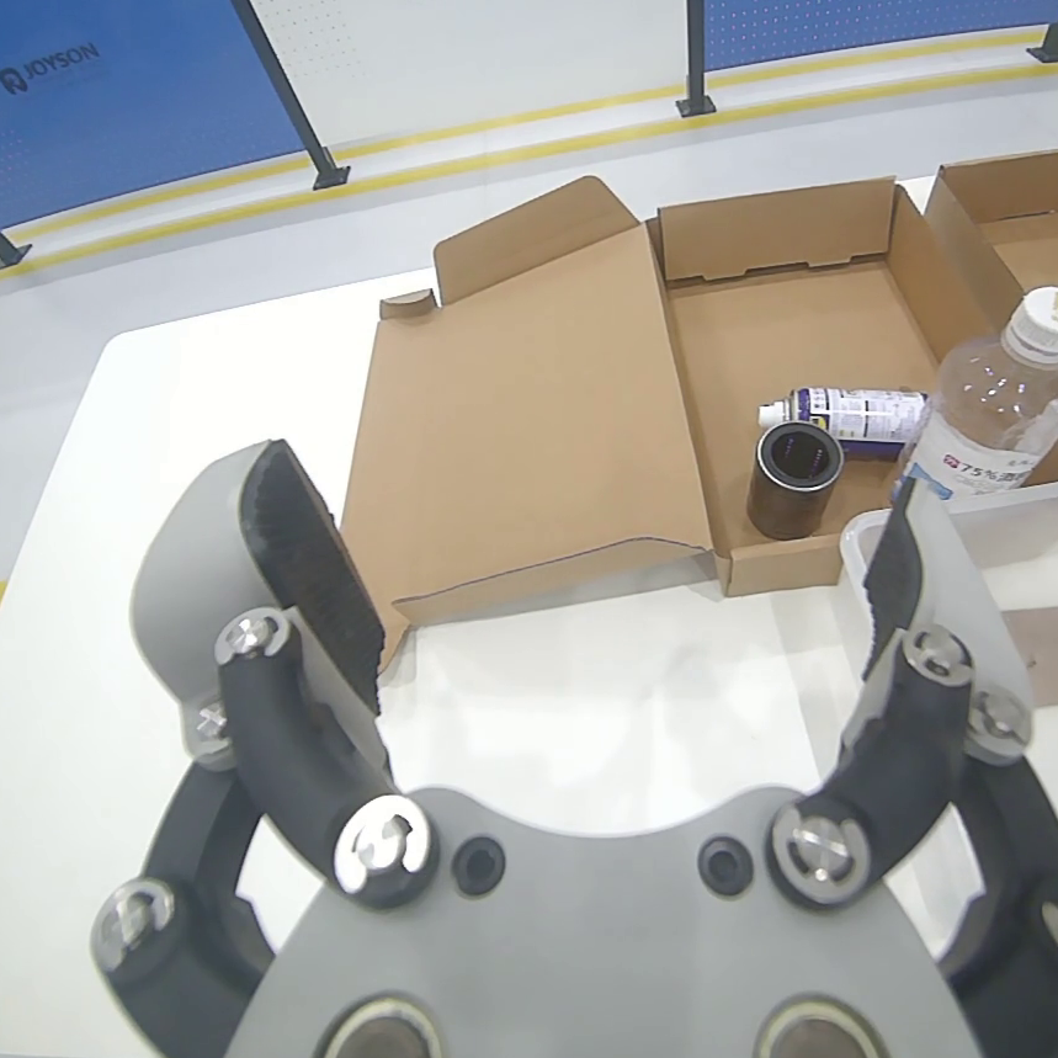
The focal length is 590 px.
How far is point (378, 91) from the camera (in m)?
2.150
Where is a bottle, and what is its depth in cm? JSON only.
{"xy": [1004, 398], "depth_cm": 27.8}
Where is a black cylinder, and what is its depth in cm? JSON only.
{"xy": [796, 462], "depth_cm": 37.1}
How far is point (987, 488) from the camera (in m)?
0.312
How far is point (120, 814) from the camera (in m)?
0.353
